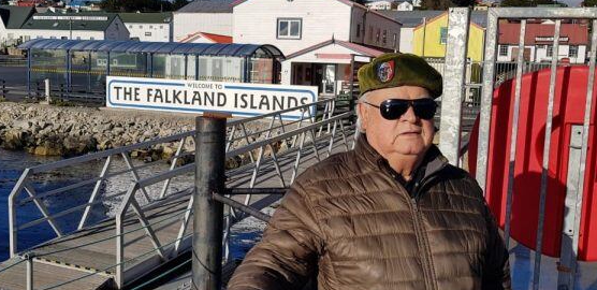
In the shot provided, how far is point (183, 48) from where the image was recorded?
28.2 m

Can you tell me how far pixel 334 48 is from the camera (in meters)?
33.4

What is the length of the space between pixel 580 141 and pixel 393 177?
4.18 ft

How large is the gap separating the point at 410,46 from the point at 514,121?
53.0m

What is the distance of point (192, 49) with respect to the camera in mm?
27776

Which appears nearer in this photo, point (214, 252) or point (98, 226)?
point (214, 252)

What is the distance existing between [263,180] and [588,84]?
29.9 ft

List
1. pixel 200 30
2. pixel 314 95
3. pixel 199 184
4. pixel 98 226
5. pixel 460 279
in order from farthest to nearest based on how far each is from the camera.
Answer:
pixel 200 30
pixel 314 95
pixel 98 226
pixel 199 184
pixel 460 279

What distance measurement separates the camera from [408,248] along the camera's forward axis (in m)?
1.99

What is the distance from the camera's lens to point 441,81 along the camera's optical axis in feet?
7.41

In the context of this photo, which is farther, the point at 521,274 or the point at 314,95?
the point at 314,95

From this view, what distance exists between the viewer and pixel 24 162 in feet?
77.1

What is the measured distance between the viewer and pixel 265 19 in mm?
39088

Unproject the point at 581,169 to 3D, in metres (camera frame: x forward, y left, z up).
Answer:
(2.84, -1.25, -0.11)

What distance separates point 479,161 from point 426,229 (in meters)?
1.09

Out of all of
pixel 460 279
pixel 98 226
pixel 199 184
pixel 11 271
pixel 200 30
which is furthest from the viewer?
pixel 200 30

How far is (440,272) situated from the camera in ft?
6.58

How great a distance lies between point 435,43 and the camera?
44.8 metres

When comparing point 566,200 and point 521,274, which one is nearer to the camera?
point 566,200

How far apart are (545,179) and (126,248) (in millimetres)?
5873

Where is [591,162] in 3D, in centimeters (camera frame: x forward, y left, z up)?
(296, -135, -8)

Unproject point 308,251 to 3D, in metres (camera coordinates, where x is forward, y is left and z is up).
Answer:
(1.95, -0.03, -0.33)

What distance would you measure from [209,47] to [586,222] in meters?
25.6
